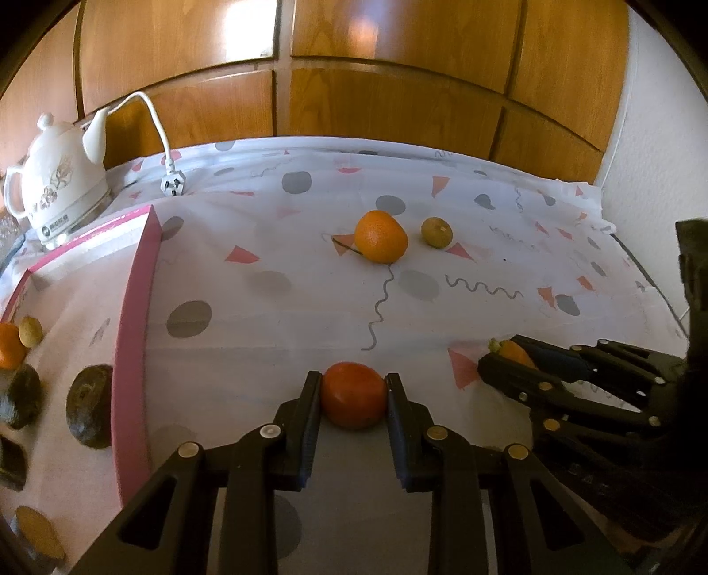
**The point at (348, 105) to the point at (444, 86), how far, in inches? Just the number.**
6.4

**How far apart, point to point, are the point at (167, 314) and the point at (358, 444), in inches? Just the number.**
5.2

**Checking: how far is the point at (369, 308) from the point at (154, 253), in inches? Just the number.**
6.6

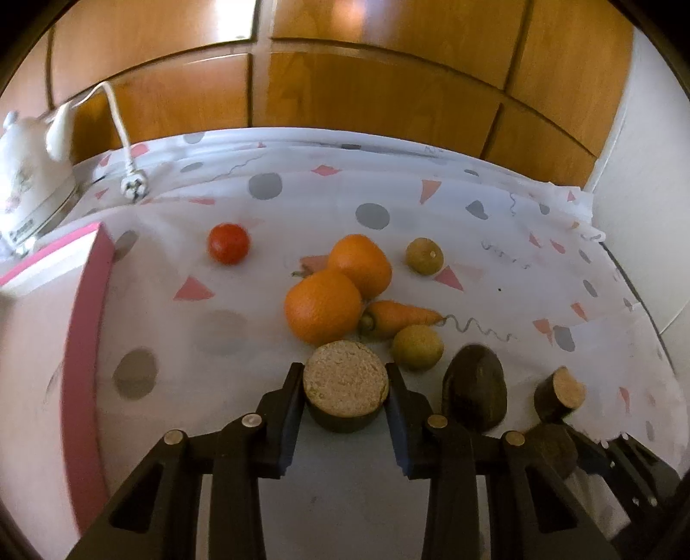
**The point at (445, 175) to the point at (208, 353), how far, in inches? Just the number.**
13.7

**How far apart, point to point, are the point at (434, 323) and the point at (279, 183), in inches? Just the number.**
6.7

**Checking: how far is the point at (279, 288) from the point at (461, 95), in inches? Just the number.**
15.6

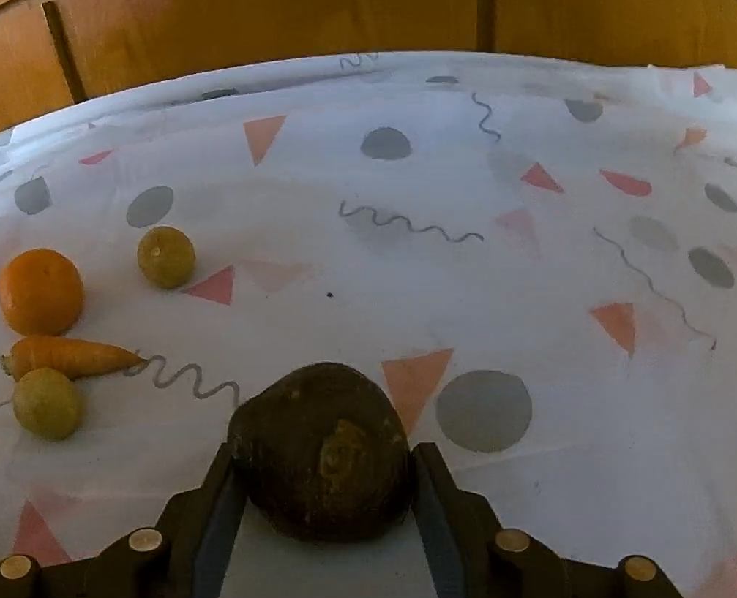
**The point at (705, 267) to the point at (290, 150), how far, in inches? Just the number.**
9.3

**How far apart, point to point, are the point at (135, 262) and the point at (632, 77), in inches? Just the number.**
17.0

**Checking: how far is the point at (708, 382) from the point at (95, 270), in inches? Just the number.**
10.9

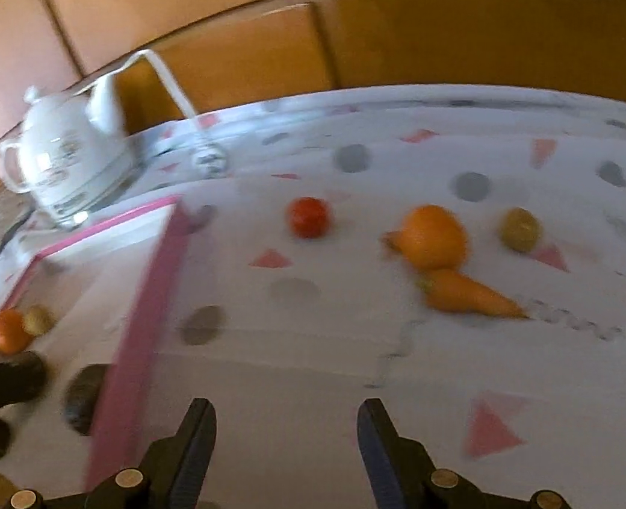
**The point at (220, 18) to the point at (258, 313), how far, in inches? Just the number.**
15.0

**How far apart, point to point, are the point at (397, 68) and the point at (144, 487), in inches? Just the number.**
17.4

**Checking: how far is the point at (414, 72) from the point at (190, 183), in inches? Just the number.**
11.0

